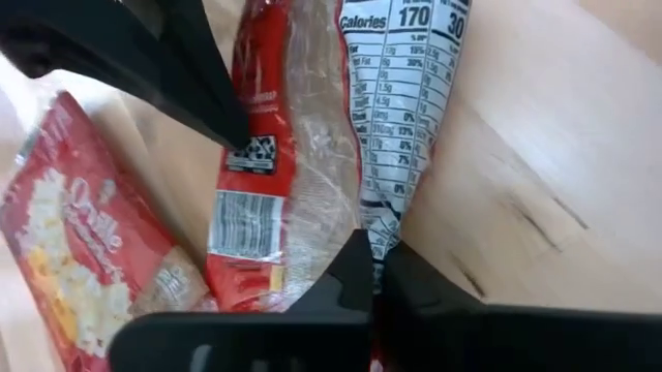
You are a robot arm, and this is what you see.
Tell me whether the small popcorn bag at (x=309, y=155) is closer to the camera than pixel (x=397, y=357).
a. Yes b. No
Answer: b
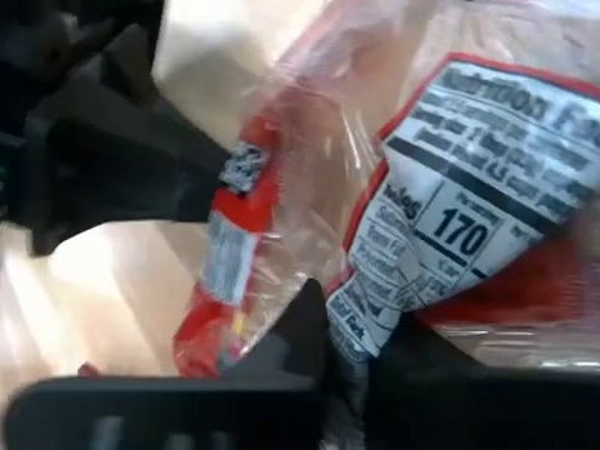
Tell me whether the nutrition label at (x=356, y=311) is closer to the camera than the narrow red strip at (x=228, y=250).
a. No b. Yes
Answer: b
